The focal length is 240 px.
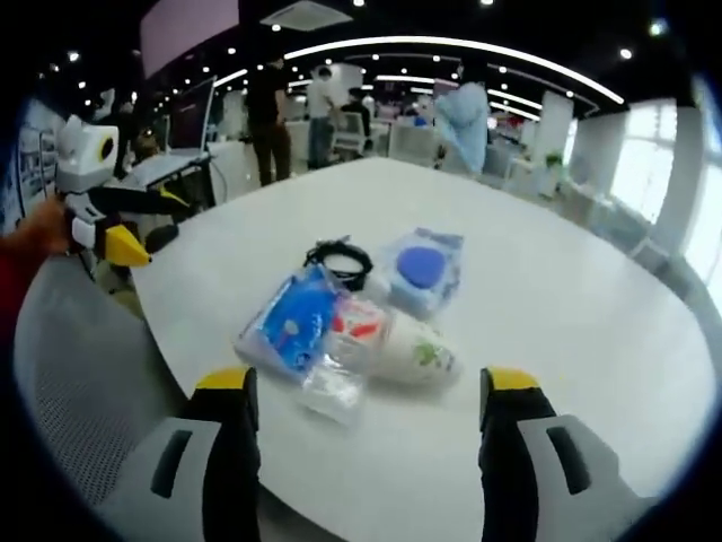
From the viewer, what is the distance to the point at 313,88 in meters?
2.893

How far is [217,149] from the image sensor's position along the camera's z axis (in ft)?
4.980

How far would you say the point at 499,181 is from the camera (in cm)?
187.4

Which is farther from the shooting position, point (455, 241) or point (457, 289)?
point (455, 241)

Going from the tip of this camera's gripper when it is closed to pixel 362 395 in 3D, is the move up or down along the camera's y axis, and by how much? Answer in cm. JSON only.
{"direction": "down", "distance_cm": 7.4}

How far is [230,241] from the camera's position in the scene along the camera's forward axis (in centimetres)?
42.5

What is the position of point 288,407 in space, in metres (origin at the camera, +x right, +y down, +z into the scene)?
(-0.076, 0.137, 0.197)

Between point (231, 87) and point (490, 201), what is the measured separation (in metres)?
5.742

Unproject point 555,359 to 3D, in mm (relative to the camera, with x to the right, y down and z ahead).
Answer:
(271, 133, 244)

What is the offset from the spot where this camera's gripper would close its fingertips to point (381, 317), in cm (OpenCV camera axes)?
(0.5, -0.4, 11.0)

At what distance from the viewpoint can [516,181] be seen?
227.3cm

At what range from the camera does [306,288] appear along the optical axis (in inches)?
11.55

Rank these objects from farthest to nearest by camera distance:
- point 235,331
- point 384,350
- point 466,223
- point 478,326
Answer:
point 466,223 → point 478,326 → point 235,331 → point 384,350

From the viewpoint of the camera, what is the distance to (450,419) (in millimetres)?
194

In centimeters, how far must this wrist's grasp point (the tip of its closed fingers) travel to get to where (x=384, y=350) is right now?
7.8

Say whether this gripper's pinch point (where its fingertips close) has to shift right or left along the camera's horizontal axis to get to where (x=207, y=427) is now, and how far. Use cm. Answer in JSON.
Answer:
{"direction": "left", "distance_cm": 6.6}

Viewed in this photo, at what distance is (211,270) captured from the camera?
1.142 ft

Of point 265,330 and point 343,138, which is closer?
point 265,330

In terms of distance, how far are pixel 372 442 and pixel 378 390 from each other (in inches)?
2.27

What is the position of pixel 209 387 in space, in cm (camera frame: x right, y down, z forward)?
(-6.9, 5.3, 7.9)

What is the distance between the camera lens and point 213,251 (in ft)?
1.287

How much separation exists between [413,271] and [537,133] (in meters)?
5.752

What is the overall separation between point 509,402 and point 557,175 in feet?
11.574

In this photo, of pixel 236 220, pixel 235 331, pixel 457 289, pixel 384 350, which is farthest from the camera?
pixel 236 220

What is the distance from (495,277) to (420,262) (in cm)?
15.0

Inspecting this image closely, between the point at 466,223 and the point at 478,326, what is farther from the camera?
the point at 466,223

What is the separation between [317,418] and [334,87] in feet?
13.088
